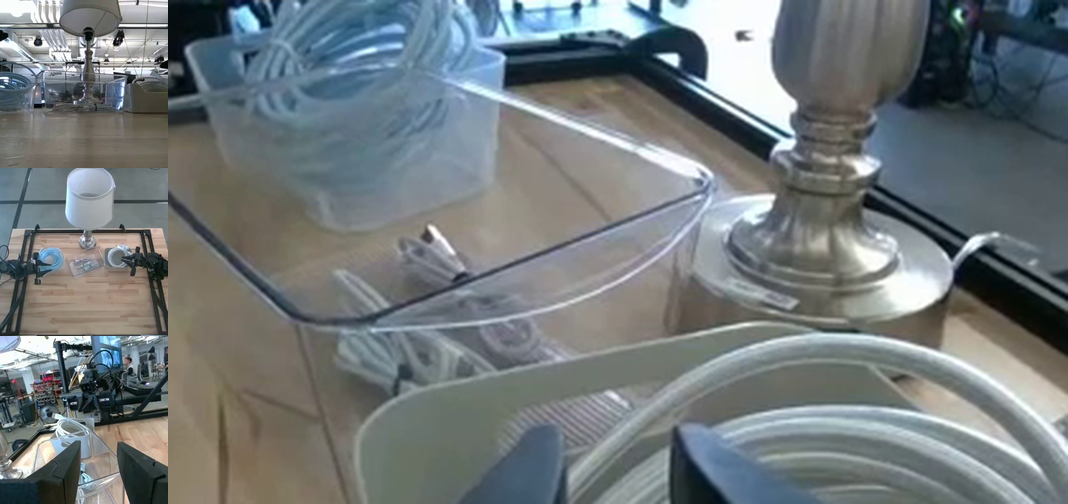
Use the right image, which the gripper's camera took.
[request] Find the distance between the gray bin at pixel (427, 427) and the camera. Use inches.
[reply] About 8.3 inches
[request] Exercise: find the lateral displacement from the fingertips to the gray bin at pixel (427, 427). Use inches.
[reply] 1.7 inches left
